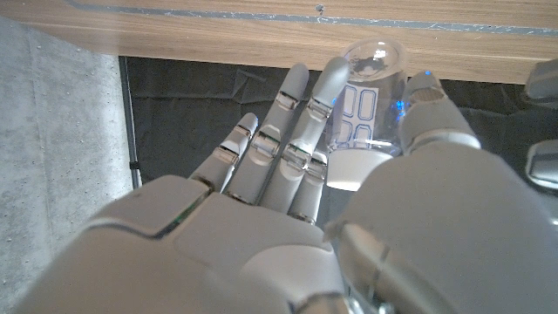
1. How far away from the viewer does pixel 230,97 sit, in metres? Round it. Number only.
0.62
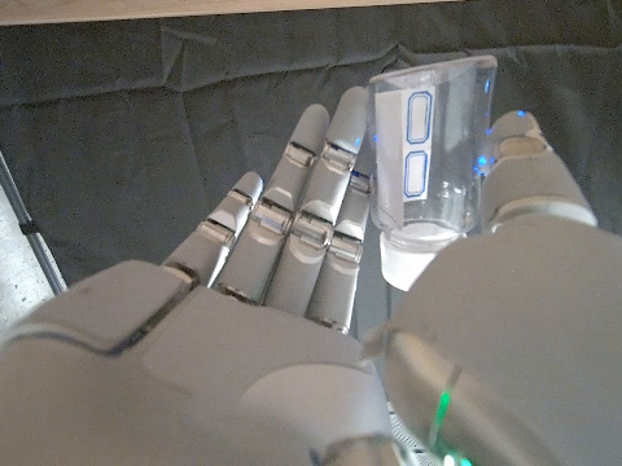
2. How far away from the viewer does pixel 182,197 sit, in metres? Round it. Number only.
0.59
